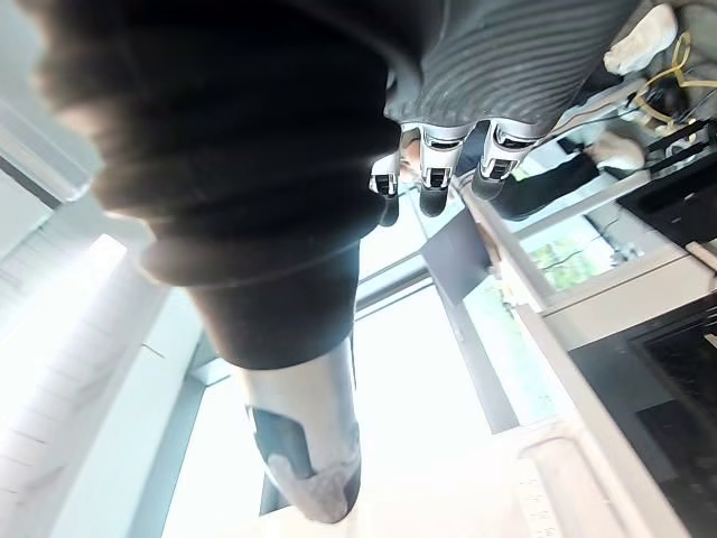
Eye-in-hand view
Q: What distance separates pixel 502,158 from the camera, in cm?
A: ~16.1 centimeters
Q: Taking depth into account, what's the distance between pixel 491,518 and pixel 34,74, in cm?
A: ~126.5 centimeters
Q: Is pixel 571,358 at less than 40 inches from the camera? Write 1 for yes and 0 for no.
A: 1
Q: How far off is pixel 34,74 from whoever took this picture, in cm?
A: ~5.0 centimeters
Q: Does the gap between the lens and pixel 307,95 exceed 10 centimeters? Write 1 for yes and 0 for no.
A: 0
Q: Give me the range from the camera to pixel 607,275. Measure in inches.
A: ~27.6 inches
